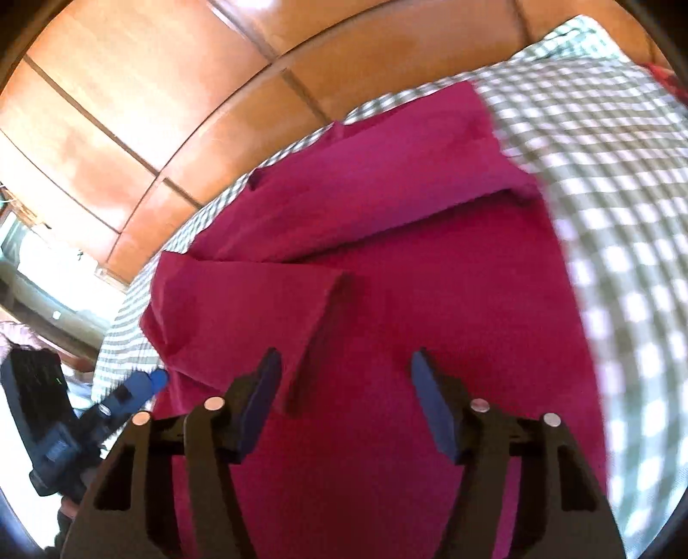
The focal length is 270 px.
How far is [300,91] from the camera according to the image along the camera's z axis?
32.5cm

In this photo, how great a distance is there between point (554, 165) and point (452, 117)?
0.086 metres

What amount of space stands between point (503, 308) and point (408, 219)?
0.259 ft

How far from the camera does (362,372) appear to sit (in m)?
0.135

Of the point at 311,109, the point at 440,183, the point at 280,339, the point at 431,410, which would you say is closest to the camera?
the point at 431,410

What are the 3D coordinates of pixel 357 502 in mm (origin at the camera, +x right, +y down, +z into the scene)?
(8, 104, 100)

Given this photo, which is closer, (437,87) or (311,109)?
(437,87)

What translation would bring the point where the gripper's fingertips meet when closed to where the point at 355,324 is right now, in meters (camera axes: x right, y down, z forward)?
(0.008, -0.017, 0.023)

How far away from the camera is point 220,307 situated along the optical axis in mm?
219

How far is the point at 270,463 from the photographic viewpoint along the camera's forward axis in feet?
0.438

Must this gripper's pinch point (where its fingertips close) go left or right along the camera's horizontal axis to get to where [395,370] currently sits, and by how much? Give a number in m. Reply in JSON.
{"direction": "right", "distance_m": 0.026}

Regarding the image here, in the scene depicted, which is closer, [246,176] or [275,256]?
[275,256]

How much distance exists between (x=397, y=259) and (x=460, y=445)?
4.49 inches

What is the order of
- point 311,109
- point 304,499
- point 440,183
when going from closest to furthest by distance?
point 304,499 < point 440,183 < point 311,109

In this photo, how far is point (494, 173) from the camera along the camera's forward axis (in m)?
0.122

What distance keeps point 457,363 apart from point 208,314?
210mm

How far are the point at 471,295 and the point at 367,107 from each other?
302mm

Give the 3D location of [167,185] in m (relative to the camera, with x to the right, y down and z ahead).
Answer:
(-0.407, -0.246, 0.496)

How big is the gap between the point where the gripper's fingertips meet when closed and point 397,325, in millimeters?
35

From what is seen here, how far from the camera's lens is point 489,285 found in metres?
0.118

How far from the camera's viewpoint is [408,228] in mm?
163

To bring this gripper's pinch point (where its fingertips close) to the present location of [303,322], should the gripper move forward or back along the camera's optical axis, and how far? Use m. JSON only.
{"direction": "forward", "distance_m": 0.037}

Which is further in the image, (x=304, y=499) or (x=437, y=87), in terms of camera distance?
(x=437, y=87)

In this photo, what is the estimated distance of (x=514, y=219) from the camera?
0.122 metres

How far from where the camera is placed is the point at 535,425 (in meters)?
0.061

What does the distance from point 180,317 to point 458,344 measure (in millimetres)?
259

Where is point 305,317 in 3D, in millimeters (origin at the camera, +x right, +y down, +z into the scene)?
(-22, 18, 166)
